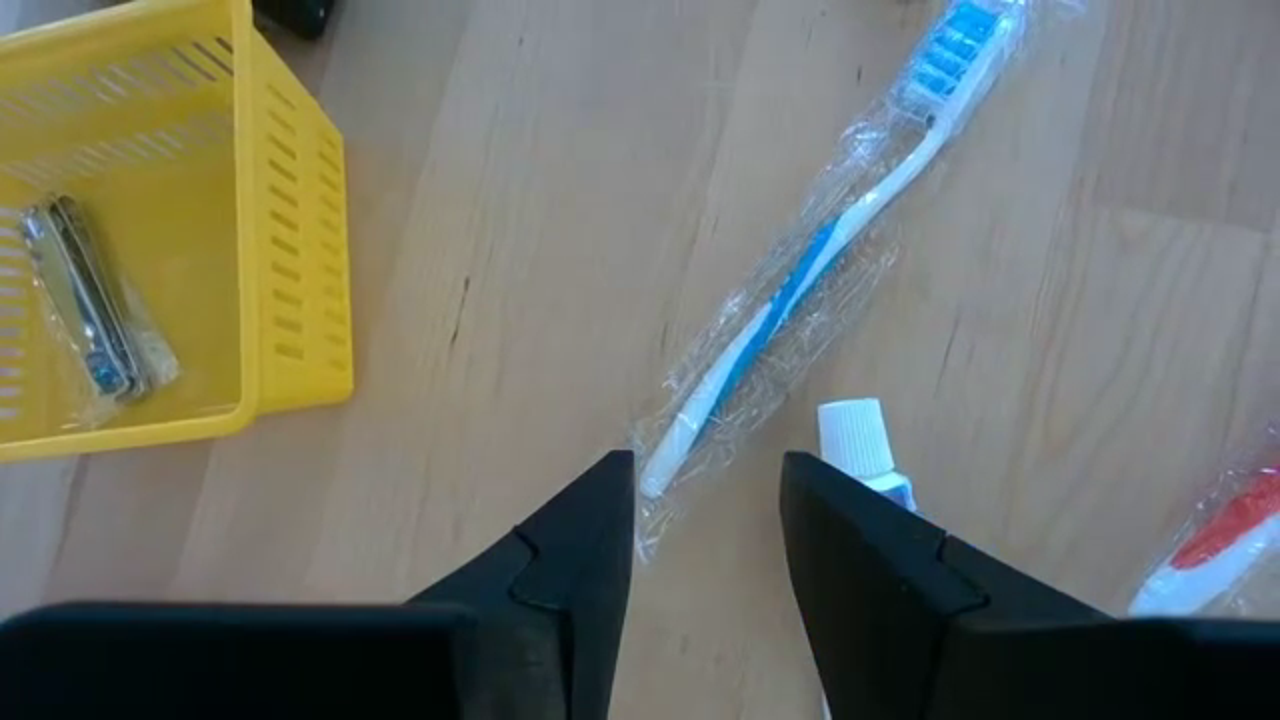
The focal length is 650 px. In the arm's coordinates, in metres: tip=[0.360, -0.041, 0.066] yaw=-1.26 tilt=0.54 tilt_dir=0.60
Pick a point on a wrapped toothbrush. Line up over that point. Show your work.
Wrapped toothbrush: pixel (831, 253)
Going straight down, the gripper lands at: (727, 476)
Error right in the image ≈ 0.030 m
Error up in the image ≈ 0.060 m
Image right, in the arm's axes = (cos(yaw), sin(yaw)) = (cos(-1.26), sin(-1.26)) = (0.306, -0.952)
Image up, in the arm's axes = (-sin(yaw), cos(yaw)) = (0.952, 0.306)
Move = error right × image right + error up × image up = 0.030 × (0.306, -0.952) + 0.060 × (0.952, 0.306) = (0.066, -0.010) m
Goal = tip + move = (0.360, -0.041) + (0.066, -0.010) = (0.426, -0.051) m
Distance to move = √(0.066² + (-0.010)²) = 0.067 m
Lined up to begin with (within 0.02 m)? 0.067 ≥ 0.02, so no
